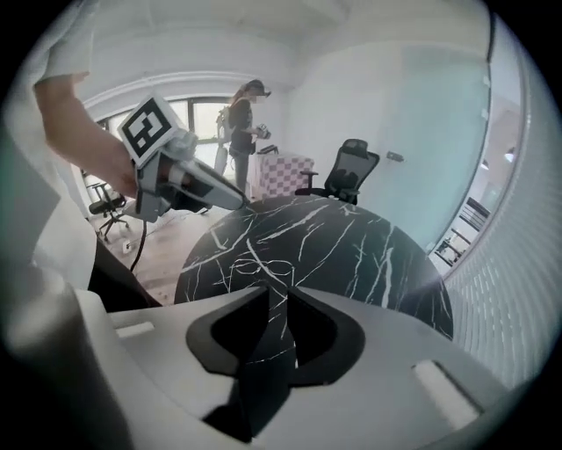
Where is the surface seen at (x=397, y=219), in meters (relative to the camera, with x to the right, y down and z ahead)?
(1.381, -0.027, 1.250)

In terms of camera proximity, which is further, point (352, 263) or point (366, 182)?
point (366, 182)

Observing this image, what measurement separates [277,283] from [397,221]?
170.6cm

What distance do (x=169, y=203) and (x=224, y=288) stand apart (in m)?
0.196

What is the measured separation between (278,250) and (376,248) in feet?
1.047

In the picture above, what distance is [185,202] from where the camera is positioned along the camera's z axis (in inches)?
6.84

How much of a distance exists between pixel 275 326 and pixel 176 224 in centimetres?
200.0

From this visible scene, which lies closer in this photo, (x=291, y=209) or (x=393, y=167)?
(x=291, y=209)

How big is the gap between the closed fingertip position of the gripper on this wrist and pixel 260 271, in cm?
20.1

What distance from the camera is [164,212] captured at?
0.153m

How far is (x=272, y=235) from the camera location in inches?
15.75

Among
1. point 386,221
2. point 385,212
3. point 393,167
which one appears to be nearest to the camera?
point 386,221

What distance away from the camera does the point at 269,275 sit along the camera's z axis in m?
0.286

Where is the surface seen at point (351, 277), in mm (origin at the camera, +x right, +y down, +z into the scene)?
(176, 137, 286)

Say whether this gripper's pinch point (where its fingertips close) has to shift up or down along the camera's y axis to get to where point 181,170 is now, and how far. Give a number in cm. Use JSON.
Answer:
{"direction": "up", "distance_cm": 11.5}

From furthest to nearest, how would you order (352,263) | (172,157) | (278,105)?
(278,105)
(352,263)
(172,157)

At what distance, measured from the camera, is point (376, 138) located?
122.2 cm

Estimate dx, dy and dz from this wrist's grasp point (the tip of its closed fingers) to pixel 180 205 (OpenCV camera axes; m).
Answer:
(-0.146, -0.078, 0.068)

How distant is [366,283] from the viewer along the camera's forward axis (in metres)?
0.269

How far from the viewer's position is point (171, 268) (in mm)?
1004

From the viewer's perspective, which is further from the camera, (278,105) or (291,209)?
(278,105)

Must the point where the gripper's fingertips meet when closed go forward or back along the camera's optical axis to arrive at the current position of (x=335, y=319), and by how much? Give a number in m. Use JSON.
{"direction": "back", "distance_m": 0.051}

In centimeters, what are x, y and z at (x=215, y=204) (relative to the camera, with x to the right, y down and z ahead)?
(-9.0, -2.4, 17.3)

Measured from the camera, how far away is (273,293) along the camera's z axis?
0.250 meters

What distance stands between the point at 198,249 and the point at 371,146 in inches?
77.18

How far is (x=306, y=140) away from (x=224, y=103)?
1.905m

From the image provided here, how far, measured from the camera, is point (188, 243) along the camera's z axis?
131.8cm
